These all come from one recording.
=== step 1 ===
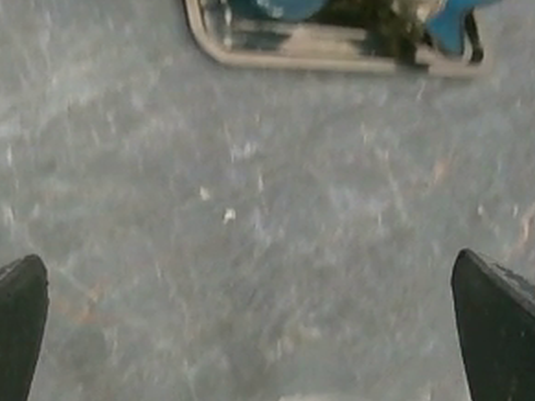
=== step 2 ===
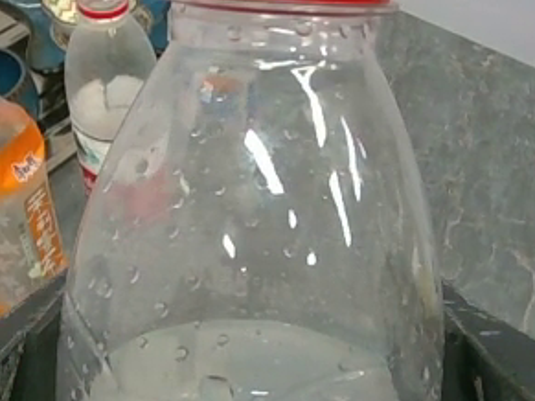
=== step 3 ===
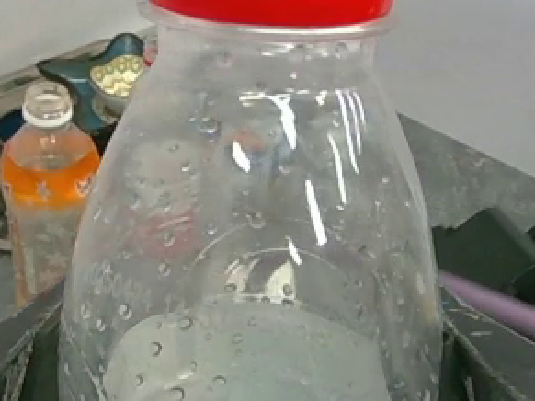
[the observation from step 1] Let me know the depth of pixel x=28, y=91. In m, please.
0.496 m
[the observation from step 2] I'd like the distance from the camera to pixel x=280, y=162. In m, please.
0.089 m
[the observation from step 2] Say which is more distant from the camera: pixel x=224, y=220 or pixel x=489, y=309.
pixel x=489, y=309
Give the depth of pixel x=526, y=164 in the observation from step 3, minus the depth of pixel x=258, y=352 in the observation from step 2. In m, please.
0.797 m
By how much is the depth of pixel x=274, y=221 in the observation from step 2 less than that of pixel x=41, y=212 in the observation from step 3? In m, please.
0.383 m
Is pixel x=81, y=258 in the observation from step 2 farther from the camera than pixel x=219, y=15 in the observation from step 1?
no
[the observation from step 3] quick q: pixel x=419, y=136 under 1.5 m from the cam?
yes
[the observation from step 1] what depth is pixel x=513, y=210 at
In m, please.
0.706 m
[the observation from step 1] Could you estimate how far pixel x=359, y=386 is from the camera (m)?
0.552 m
